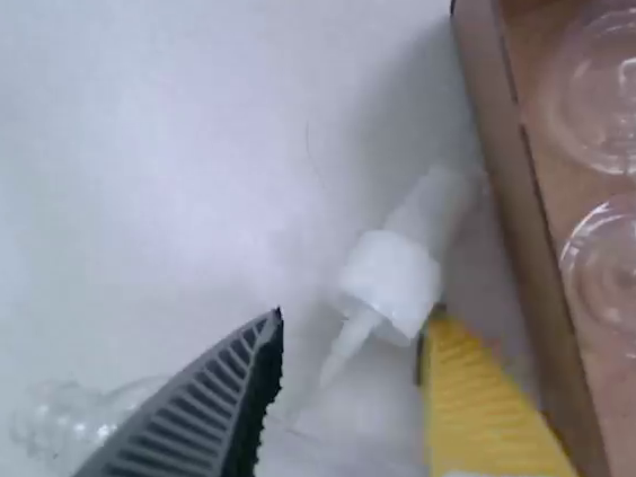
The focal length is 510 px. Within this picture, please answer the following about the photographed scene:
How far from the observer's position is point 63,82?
6.50 inches

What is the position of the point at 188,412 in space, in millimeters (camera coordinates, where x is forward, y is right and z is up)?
(95, -24, -33)

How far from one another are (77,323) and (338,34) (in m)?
0.119

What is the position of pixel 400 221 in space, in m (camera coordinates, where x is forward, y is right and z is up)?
(0.140, 0.023, 0.005)

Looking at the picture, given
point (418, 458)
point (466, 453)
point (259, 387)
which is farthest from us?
point (418, 458)

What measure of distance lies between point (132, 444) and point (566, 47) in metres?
0.136

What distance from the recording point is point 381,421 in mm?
145

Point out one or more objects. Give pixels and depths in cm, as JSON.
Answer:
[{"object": "box wall", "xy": [501, 157], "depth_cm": 12.6}]

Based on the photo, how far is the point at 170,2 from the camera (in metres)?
0.159

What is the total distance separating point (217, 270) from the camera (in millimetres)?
153

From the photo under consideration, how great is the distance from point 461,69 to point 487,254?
5.3 cm

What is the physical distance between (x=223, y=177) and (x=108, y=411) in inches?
3.19

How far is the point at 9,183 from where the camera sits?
16.5cm

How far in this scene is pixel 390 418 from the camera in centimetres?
14.5

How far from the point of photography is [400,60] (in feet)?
0.481

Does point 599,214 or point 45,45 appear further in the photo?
point 45,45

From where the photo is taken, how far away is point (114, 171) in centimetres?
15.9

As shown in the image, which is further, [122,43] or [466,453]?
[122,43]
